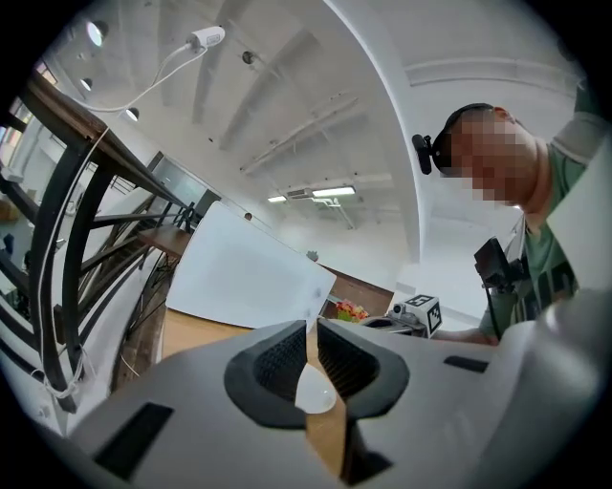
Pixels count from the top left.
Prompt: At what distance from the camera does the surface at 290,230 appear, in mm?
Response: 6060 millimeters.

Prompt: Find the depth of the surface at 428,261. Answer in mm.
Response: 2469 millimeters.

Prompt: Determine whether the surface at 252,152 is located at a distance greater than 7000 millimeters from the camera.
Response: No.

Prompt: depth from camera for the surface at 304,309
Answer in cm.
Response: 44.9 centimeters.

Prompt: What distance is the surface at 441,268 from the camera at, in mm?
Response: 2260 millimeters.

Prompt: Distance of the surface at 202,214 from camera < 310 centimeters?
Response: No.

